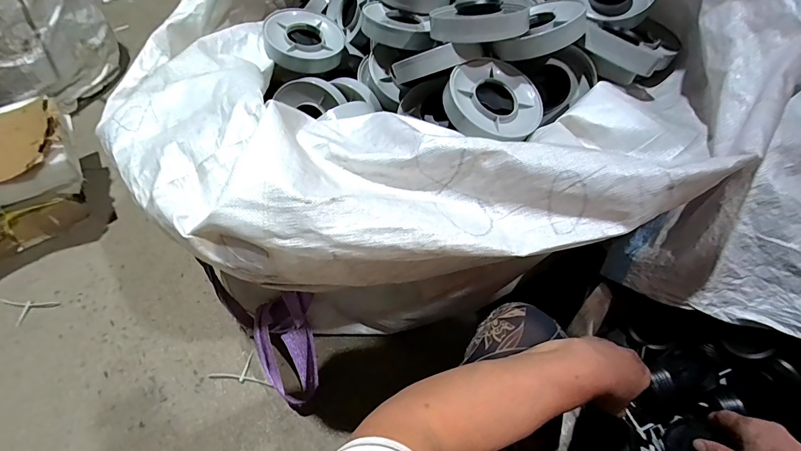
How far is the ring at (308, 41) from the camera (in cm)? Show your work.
Opposite edges: (263, 40), (345, 40)
Physical size ≈ 16.7 cm
Size in the image = 345 - 263 = 82 px
Focal length ≈ 380 px
Distance = focal length * physical size / size in the image = 380 * 16.7 / 82 = 77.4 cm
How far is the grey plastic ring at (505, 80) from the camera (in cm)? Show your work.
Opposite edges: (442, 100), (542, 100)
Physical size ≈ 15.9 cm
Size in the image = 542 - 442 = 100 px
Distance = focal length * physical size / size in the image = 380 * 15.9 / 100 = 60.4 cm
